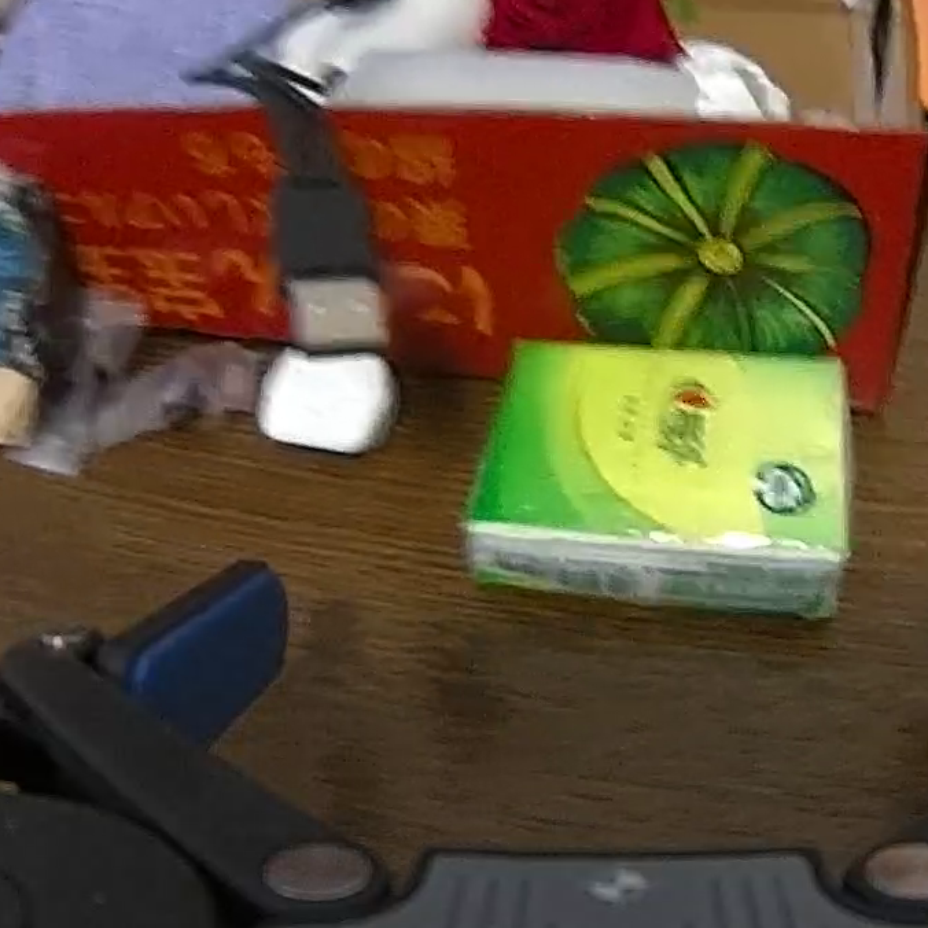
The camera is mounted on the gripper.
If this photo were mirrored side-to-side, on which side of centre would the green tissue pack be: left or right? left
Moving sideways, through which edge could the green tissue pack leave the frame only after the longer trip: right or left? left
